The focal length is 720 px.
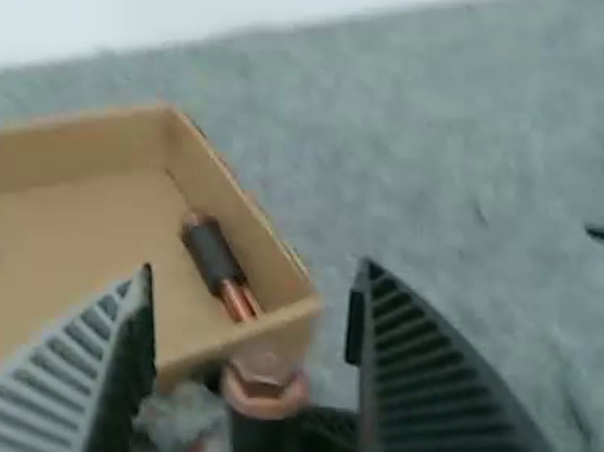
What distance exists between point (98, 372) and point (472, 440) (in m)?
0.05

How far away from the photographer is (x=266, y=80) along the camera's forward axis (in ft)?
1.50

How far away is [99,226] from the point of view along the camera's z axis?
1.118ft

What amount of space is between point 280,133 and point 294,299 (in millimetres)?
151

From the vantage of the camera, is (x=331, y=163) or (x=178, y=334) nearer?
(x=178, y=334)

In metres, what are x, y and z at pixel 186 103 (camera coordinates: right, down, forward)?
(-0.070, -0.074, 0.426)

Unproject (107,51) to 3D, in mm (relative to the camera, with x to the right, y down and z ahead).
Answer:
(-126, -113, 452)

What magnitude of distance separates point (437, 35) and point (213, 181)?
0.871 feet

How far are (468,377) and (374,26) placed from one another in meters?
0.47

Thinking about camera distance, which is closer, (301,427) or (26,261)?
(301,427)

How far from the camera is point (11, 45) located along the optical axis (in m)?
0.44

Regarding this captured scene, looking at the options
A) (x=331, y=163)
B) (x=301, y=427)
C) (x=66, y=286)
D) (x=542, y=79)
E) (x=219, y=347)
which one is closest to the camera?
(x=301, y=427)

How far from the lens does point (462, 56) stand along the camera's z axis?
1.713 feet

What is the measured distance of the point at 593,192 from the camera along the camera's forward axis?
1.416ft

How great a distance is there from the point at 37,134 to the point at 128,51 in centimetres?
13.4

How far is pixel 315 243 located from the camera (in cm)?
36.2

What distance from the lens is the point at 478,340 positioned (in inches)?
13.07

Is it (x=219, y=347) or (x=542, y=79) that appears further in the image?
(x=542, y=79)

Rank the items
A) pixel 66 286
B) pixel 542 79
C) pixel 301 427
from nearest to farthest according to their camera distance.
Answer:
pixel 301 427, pixel 66 286, pixel 542 79

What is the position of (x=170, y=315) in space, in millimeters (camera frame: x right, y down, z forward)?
(-57, 39, 312)

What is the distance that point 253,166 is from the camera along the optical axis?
0.40m

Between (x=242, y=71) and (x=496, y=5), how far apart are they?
245 millimetres

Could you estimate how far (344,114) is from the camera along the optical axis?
44.6 centimetres
